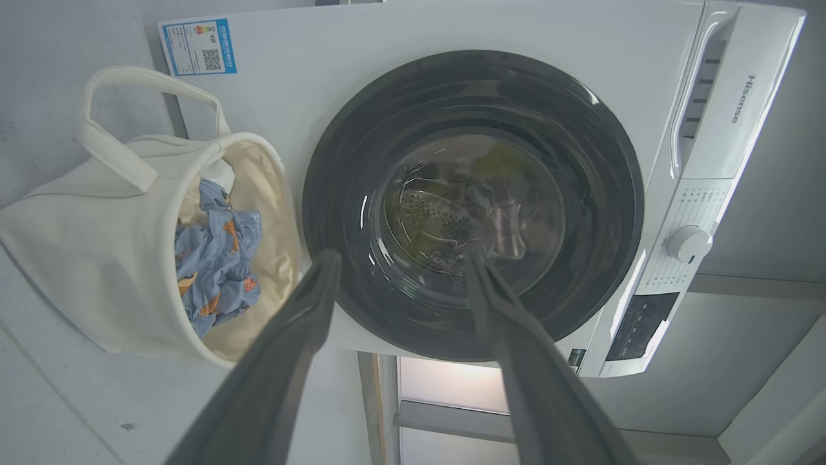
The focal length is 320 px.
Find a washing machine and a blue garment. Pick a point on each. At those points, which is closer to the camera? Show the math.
Washing machine: at (529, 131), depth ≈ 41.8 cm
Blue garment: at (216, 246), depth ≈ 37.7 cm
Comparison: 37.7 < 41.8
Closer to the camera: blue garment
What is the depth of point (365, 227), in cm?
53.2
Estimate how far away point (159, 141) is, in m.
0.380
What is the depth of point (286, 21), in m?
0.407
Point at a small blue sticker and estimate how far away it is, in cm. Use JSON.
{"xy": [199, 41], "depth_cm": 43.4}
